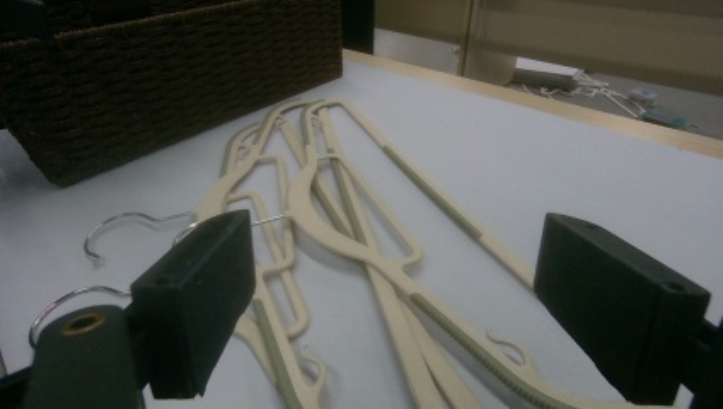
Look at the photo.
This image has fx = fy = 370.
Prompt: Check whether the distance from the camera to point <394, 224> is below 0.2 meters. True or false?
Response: False.

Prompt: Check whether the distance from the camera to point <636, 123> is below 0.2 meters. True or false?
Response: False.

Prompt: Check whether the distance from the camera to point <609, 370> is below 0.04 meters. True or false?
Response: False.

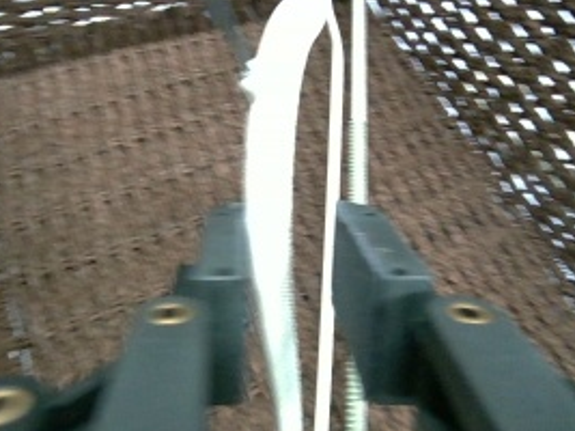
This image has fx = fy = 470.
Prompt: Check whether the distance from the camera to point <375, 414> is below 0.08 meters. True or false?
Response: False.

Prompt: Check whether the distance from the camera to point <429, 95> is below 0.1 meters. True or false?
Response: False.

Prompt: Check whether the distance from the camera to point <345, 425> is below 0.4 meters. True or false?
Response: True.

